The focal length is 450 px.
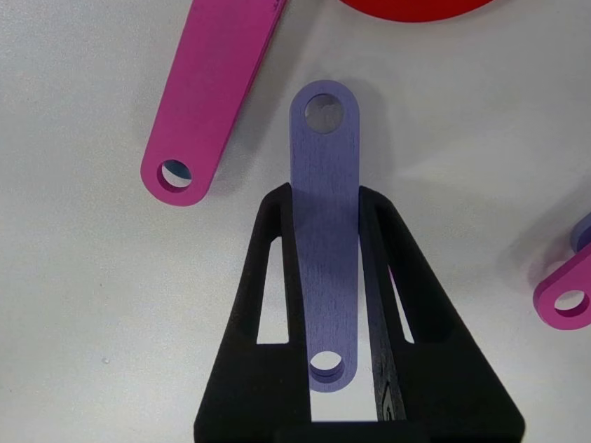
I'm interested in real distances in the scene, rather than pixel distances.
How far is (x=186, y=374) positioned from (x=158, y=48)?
117mm

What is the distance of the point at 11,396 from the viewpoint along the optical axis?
185 millimetres

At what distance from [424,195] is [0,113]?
0.128 metres

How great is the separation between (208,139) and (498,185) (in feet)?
0.272

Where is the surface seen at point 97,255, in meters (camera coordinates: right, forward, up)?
(-0.067, 0.151, -0.011)

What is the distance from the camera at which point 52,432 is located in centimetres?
19.2

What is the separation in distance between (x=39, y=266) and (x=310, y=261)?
3.90 inches

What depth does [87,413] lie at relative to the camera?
185mm

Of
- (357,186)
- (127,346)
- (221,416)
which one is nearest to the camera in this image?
(221,416)

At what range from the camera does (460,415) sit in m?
0.067

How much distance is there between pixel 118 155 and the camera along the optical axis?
0.443ft

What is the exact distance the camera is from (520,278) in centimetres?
14.3

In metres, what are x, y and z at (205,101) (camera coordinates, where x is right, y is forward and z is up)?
(-0.023, 0.116, 0.031)

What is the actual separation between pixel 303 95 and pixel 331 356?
0.306 ft

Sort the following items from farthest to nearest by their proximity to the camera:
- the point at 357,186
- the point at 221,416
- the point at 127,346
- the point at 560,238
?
1. the point at 127,346
2. the point at 560,238
3. the point at 357,186
4. the point at 221,416

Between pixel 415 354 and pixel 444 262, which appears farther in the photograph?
pixel 444 262

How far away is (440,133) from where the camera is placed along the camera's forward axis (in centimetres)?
12.5

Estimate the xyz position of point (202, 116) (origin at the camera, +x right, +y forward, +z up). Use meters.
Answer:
(-0.024, 0.118, 0.028)

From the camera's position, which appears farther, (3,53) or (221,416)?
(3,53)

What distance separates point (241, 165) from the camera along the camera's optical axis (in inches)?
5.27

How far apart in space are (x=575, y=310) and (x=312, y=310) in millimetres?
80

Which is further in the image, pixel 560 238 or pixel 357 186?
pixel 560 238

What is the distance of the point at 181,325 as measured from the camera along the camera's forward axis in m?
0.161
